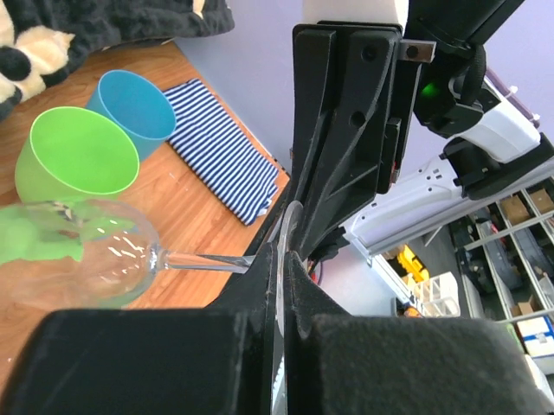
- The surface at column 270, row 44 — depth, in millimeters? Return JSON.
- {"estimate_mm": 756}
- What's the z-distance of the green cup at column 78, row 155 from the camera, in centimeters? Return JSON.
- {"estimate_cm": 31}
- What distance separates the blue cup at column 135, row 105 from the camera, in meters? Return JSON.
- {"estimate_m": 0.38}
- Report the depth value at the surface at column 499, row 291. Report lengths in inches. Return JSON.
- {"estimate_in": 173}
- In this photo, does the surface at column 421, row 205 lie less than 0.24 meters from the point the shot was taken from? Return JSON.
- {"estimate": false}
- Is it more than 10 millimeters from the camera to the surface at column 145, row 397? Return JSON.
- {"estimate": true}
